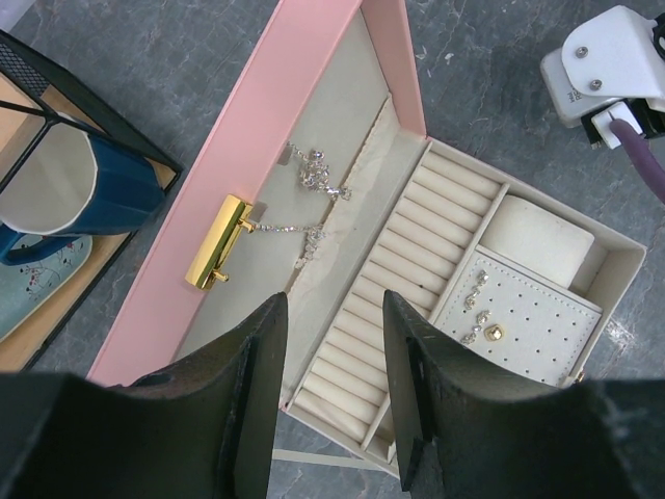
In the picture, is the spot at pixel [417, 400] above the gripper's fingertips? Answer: No.
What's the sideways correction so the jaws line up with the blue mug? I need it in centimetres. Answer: It comes to 21.3 centimetres left.
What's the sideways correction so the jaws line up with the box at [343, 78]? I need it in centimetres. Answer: It comes to 0.4 centimetres right.
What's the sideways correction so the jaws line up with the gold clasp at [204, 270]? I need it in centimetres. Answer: It comes to 4.1 centimetres left.
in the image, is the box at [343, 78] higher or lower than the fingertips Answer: The box at [343, 78] is higher in the image.
